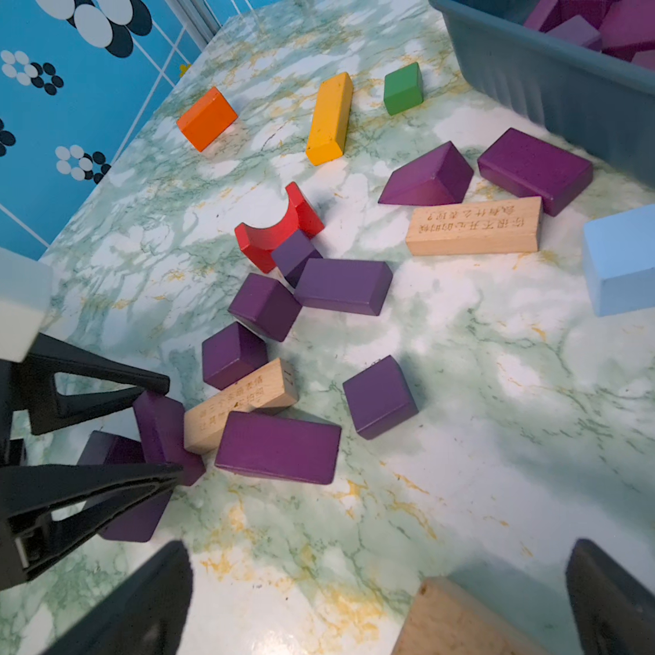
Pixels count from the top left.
To make more packing room between the gripper and the tan block at x=263, y=390, which direction should the tan block at x=263, y=390 be pushed, as seen from the camera, left or right?
A) left
B) right
A) left
Which side of the tan block at x=263, y=390, left or right, should a spoon go if it must sit between the tan block at x=263, y=390 and the purple cube at x=522, y=163 in the picture?
A) left
B) right
B) right
In a horizontally flipped print of this photo, which half, right or left, should you tell a friend to check for the purple cube at x=522, y=163?
A) right
B) left
B) left
